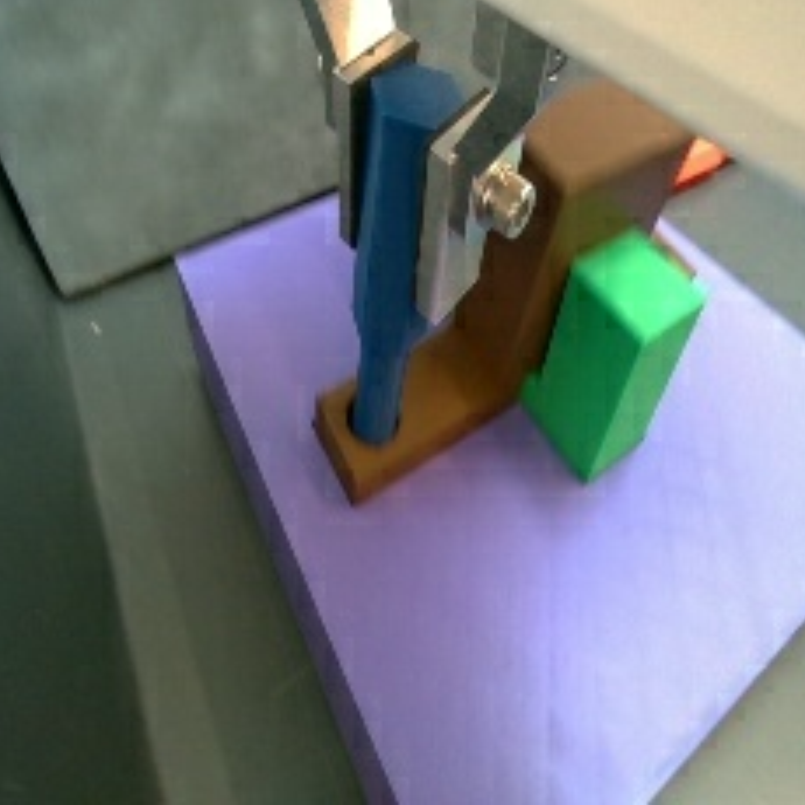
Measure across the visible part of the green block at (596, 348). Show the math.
Actual span ~ 3.9 cm
Endpoints: (555, 330), (667, 380)
Span in pixels = sqrt((667 - 555)**2 + (380 - 330)**2) = 123 px
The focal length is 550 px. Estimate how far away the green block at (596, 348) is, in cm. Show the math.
Distance from the camera = focal length * actual span / span in pixels = 550 * 3.9 / 123 = 17.4 cm
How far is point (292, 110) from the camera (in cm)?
36.9
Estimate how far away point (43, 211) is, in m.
0.312
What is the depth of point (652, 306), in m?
0.166
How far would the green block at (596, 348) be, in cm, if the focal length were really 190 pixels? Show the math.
Distance from the camera = focal length * actual span / span in pixels = 190 * 3.9 / 123 = 6.0 cm
